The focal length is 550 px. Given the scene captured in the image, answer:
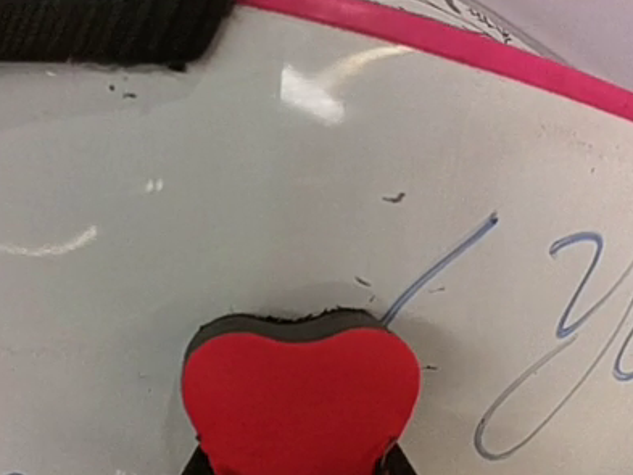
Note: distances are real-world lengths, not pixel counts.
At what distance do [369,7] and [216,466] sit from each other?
0.076 m

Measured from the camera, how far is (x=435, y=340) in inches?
4.24

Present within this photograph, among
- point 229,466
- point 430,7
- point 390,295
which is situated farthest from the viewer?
point 430,7

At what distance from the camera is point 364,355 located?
0.085 metres

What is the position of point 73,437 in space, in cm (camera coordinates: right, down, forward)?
(-5.1, 4.4, 10.4)

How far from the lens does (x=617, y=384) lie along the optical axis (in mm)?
125

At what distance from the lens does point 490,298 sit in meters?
0.106

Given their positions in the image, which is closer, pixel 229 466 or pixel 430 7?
pixel 229 466

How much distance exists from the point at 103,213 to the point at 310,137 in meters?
0.037

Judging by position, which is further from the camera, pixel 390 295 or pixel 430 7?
pixel 430 7

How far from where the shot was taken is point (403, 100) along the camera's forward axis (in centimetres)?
8.8

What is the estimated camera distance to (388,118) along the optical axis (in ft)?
0.292

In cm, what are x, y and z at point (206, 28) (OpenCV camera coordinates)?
(-1.6, -3.1, 7.5)

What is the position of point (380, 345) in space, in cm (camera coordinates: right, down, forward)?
(1.0, 1.7, 8.5)

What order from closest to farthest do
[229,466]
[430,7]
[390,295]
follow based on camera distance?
[229,466], [390,295], [430,7]

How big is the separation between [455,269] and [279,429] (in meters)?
0.044

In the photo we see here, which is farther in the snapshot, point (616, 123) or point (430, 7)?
point (430, 7)

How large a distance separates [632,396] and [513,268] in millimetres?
64

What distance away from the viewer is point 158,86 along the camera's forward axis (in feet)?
0.266

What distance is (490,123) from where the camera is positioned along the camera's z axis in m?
0.092

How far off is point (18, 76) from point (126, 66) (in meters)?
0.018

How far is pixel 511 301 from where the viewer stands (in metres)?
0.108
